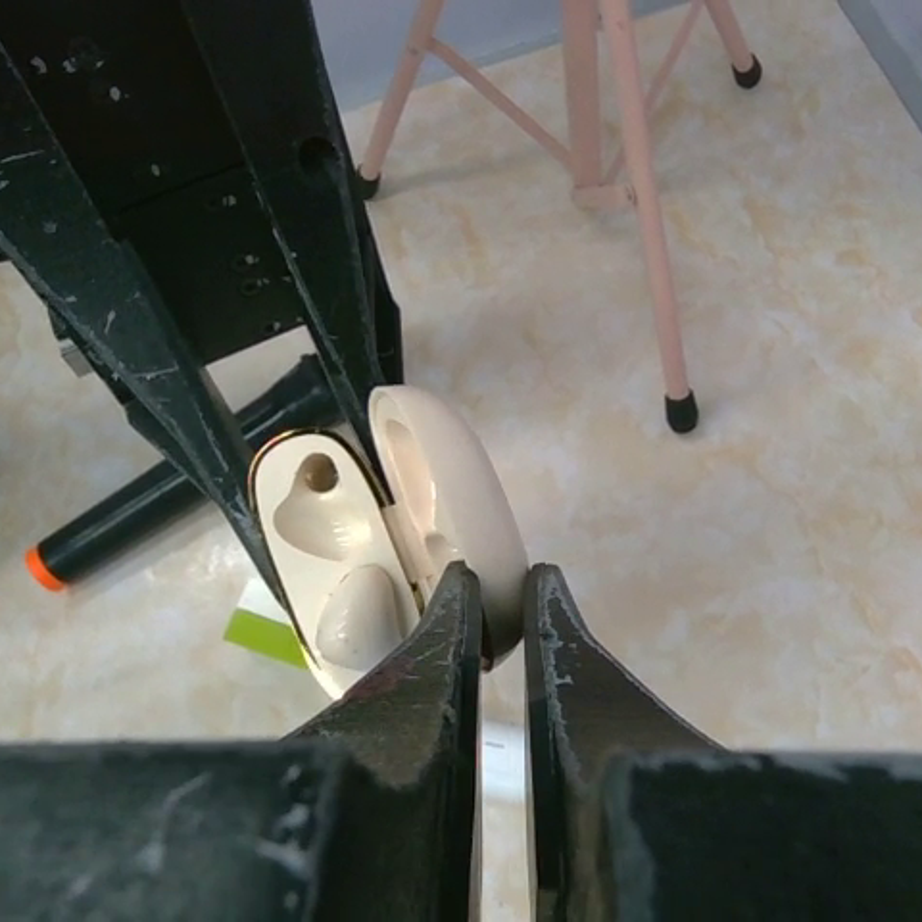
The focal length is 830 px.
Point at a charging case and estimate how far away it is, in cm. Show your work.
Location: (365, 546)
Edge pixels: (282, 582), (505, 500)
Size in pixels = √((505 − 282)² + (582 − 500)²) = 238 px
Actual size ≈ 4.4 cm
Distance = focal length × actual size / size in pixels = 830 × 4.4 / 238 = 15.3 cm
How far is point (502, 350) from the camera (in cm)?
55.4
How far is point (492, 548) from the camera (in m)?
0.139
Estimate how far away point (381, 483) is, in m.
0.158
